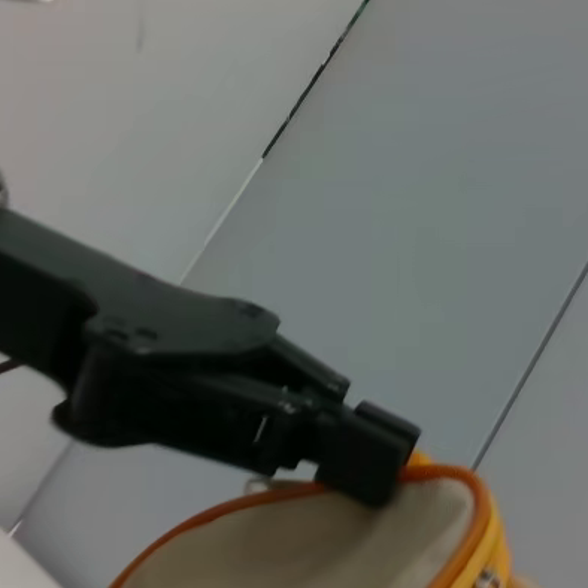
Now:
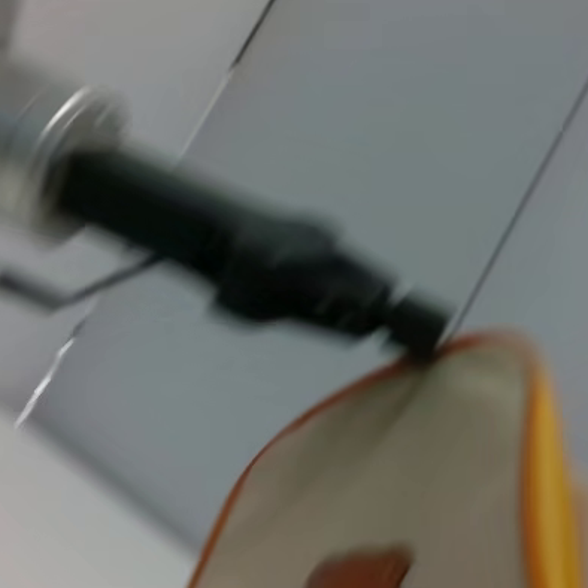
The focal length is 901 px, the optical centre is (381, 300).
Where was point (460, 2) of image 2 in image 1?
[509, 81]
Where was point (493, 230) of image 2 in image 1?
[538, 328]
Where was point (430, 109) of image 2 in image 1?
[473, 194]
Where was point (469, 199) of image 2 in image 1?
[512, 292]
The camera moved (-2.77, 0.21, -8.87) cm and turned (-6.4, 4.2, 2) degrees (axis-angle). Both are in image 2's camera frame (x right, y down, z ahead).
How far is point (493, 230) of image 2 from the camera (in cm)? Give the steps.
Match in image 1: (538, 328)
Lens distortion: small
Without the rotation = (538, 328) rotated by (6.4, -4.2, -2) degrees = (470, 223)
Disparity in x = 470 - 493 = -23 px
Pixels from centre = 470 - 381 = 89 px
Depth = (focal length * move right - pixels from centre * move ahead) / disparity = (901 * (-2.77) - 89 * (-8.87)) / (-23) = (-2495.77 - (-789.43)) / (-23) = -1706.34 / (-23) = 74.2 cm
